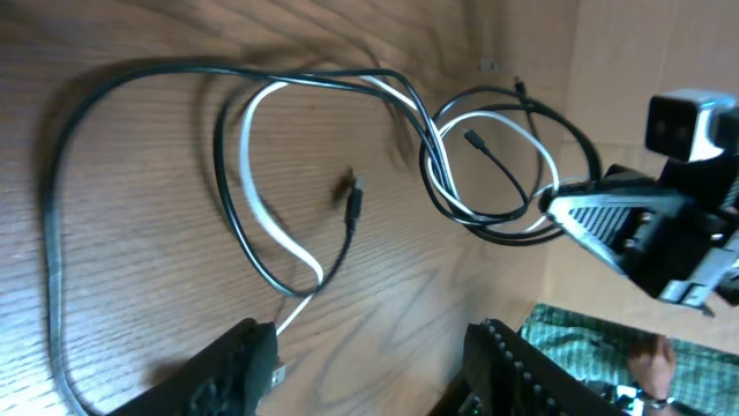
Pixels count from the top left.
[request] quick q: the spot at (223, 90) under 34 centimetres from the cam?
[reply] yes
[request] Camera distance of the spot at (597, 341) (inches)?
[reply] 42.2 inches
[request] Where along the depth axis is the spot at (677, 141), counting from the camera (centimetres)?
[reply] 24.8 centimetres
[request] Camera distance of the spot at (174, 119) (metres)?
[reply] 0.166 metres
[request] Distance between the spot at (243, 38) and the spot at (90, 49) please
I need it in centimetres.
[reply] 6.8 centimetres
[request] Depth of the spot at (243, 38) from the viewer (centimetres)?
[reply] 18.6 centimetres
